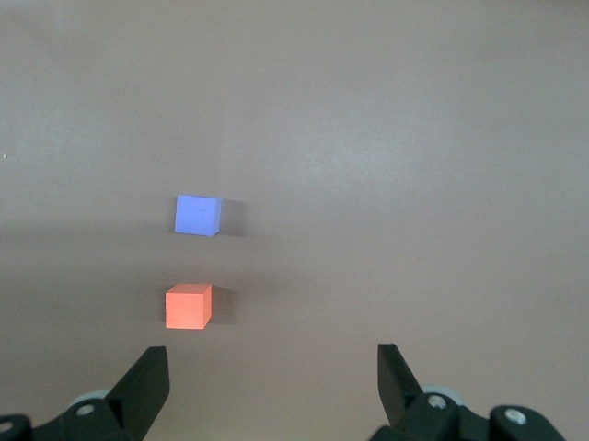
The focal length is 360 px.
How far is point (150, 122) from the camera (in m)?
0.60
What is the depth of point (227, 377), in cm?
65.8
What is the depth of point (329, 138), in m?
0.61
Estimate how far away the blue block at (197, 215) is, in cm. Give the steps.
Physical size ≈ 5.8 cm
Edge pixels: (196, 234), (199, 197)
Apparent size = √((199 − 196)² + (234 − 197)²) = 37 px
Distance from the camera = focal length × physical size / apparent size = 360 × 5.8 / 37 = 56.4 cm
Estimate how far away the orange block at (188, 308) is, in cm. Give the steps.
Physical size ≈ 7.4 cm
Edge pixels: (188, 284), (188, 328)
Apparent size = 328 − 284 = 44 px
Distance from the camera = focal length × physical size / apparent size = 360 × 7.4 / 44 = 60.5 cm
